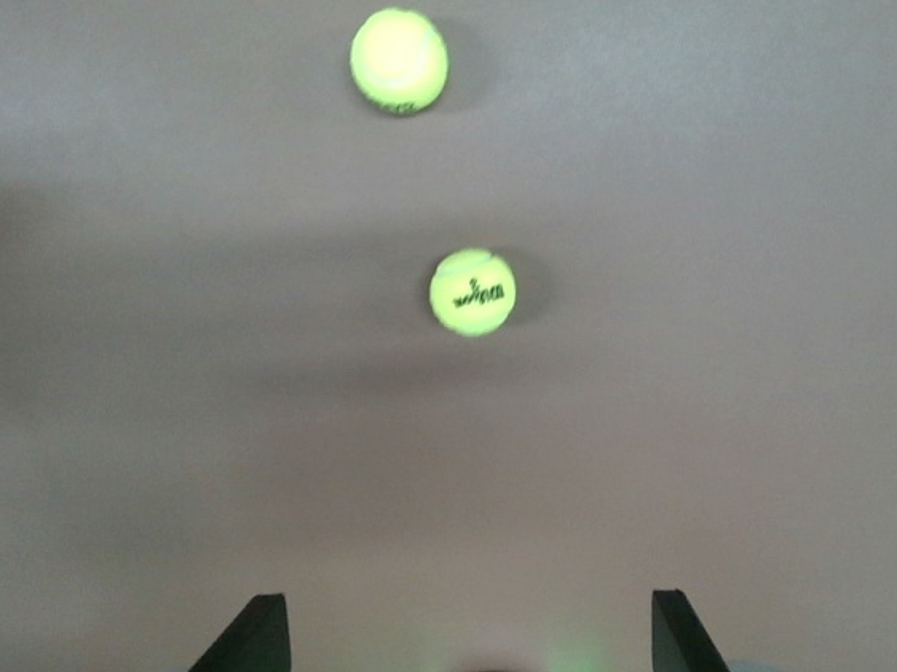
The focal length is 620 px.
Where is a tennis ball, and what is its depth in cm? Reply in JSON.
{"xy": [399, 51], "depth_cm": 42.3}
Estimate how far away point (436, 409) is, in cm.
58.1
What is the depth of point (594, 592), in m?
0.651
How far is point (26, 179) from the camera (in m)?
0.515
